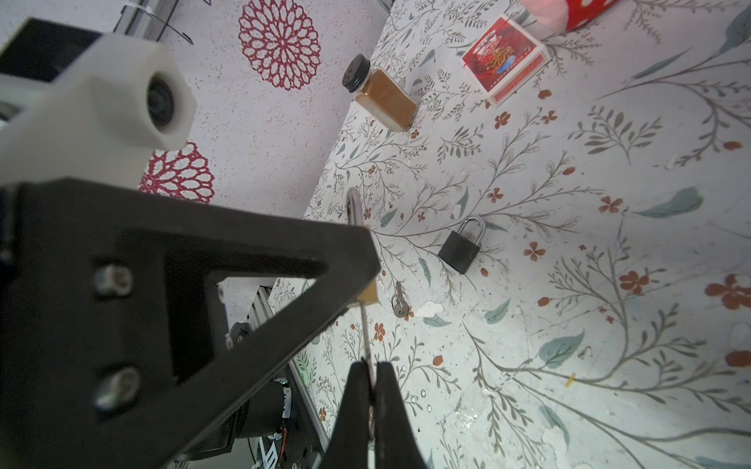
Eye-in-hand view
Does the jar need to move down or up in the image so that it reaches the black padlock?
Down
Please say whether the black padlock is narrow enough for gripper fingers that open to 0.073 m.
Yep
